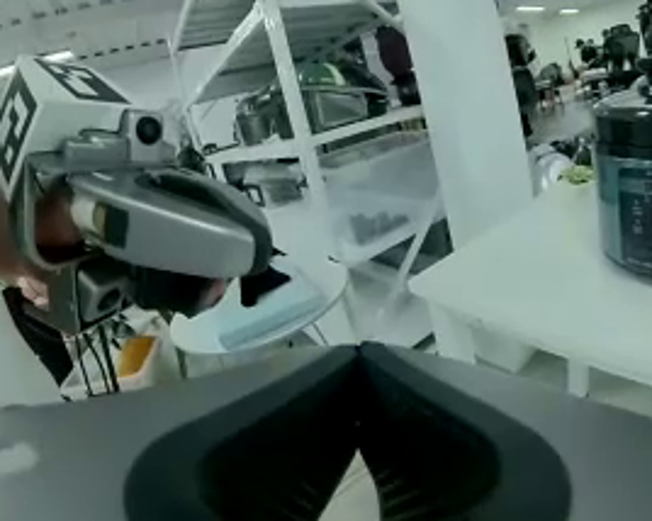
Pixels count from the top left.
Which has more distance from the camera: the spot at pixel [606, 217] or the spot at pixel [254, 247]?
The spot at pixel [606, 217] is more distant.
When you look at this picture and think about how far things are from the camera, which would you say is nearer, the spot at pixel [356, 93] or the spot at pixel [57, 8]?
The spot at pixel [356, 93] is closer.
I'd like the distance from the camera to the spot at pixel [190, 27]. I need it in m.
Looks like 1.974 metres.
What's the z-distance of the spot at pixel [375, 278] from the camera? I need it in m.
The spot at pixel [375, 278] sits about 2.018 metres away.
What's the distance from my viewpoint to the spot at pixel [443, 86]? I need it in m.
The depth is 1.039 metres.
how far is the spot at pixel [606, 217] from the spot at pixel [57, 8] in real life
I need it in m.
Straight line: 4.730 metres.
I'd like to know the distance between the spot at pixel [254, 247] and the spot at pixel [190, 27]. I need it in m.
Close to 2.432 metres.
